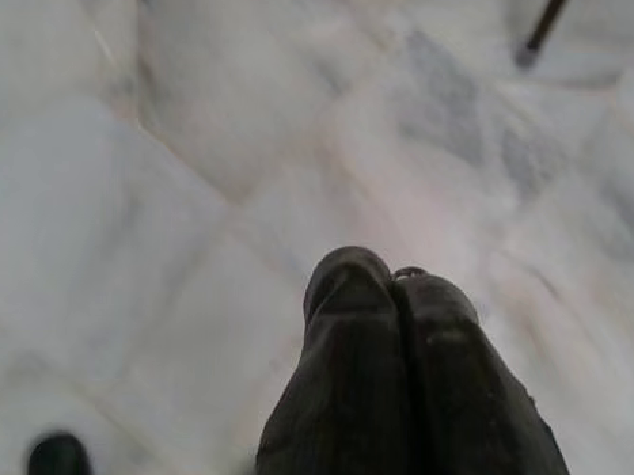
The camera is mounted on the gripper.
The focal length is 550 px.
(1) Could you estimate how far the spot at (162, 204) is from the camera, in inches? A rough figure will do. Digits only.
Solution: 27
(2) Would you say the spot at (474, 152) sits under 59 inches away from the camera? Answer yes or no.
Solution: Yes
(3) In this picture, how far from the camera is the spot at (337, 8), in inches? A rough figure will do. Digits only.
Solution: 29
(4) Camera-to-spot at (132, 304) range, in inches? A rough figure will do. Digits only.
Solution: 26
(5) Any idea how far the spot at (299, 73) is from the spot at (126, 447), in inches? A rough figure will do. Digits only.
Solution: 20
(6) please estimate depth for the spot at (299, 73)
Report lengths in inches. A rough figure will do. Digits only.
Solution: 28
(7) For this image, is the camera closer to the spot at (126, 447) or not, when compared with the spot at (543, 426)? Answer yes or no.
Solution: No
